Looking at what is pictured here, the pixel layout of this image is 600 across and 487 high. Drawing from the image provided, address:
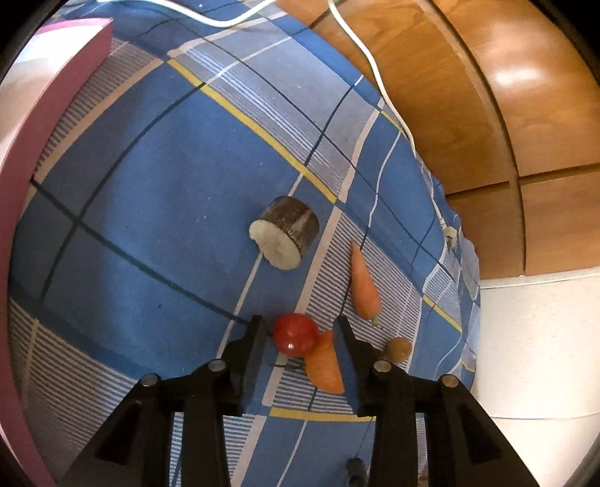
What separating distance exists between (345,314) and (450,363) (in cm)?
28.0

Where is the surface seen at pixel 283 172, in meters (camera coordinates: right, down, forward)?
(-0.009, -0.058, 0.143)

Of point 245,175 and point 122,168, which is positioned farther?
point 245,175

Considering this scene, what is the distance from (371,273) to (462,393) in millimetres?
142

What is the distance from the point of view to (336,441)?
0.150m

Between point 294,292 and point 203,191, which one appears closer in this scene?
point 203,191

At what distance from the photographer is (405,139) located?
0.751 feet

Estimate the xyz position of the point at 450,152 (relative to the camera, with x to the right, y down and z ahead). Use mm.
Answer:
(253, -180, 288)

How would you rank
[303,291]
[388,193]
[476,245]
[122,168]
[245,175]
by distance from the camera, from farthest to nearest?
[476,245]
[388,193]
[303,291]
[245,175]
[122,168]

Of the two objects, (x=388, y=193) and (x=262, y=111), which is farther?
(x=388, y=193)

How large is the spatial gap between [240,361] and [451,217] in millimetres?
454

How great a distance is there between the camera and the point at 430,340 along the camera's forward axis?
0.270m

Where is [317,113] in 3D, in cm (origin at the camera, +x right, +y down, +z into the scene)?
(1.7, -12.7, 16.8)

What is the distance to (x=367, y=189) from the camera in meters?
0.198

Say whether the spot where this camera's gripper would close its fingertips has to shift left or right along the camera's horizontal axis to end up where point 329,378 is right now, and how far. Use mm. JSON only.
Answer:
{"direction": "right", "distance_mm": 18}

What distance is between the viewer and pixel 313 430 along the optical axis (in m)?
0.137

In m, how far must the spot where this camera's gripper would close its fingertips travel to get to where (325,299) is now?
0.034

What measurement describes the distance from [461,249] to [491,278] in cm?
30.3

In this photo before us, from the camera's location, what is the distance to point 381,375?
0.070 m

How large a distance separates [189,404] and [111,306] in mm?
59

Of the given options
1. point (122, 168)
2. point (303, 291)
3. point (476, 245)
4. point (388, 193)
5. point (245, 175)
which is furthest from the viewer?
point (476, 245)

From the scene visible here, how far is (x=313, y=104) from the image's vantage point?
0.166 m

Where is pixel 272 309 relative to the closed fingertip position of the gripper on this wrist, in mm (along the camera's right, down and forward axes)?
(-15, -7, 0)

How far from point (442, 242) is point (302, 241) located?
22.7cm

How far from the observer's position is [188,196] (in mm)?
104

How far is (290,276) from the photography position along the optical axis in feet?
0.463

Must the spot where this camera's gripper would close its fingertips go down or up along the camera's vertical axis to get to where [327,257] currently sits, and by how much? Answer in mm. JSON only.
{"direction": "up", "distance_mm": 37}
